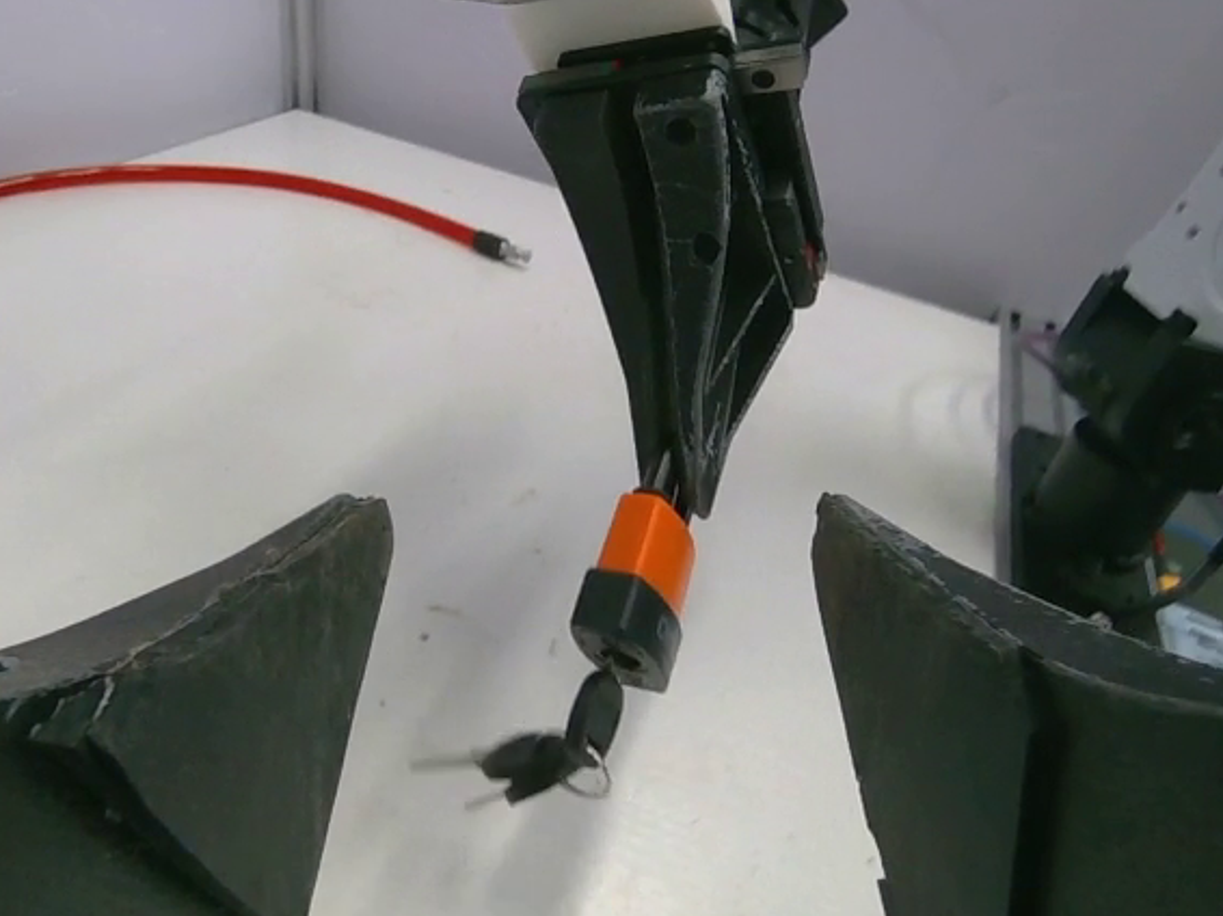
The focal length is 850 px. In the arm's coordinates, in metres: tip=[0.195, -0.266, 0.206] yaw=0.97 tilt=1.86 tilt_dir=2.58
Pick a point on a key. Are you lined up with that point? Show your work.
Key: at (590, 718)
Going straight down, the gripper lands: below the image
Gap right in the image ~ 0.011 m
Gap up in the image ~ 0.023 m
Image right, in the arm's axes = (cos(yaw), sin(yaw)) = (cos(0.97), sin(0.97)) = (0.565, 0.825)
Image up, in the arm's axes = (-sin(yaw), cos(yaw)) = (-0.825, 0.565)
Move = gap right * image right + gap up * image up = 0.011 * (0.565, 0.825) + 0.023 * (-0.825, 0.565) = (-0.013, 0.022) m
New position = tip + move = (0.195, -0.266) + (-0.013, 0.022) = (0.182, -0.244) m
Distance to move = sqrt((-0.013)**2 + 0.022**2) = 0.026 m
Lined up (within 0.02 m)? 0.026 >= 0.02, so no
